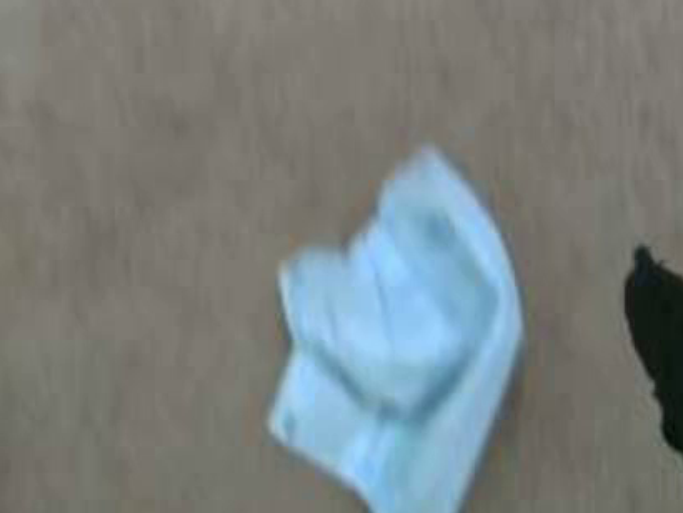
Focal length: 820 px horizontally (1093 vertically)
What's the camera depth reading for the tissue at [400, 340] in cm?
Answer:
About 34.4 cm
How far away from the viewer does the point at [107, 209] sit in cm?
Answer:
About 39.3 cm
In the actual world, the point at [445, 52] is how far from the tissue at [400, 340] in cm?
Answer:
About 11.5 cm
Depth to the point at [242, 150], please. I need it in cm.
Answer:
About 39.4 cm
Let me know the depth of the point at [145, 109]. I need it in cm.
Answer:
About 40.5 cm
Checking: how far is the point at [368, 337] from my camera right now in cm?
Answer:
About 34.7 cm
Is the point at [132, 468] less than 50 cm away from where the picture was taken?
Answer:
Yes
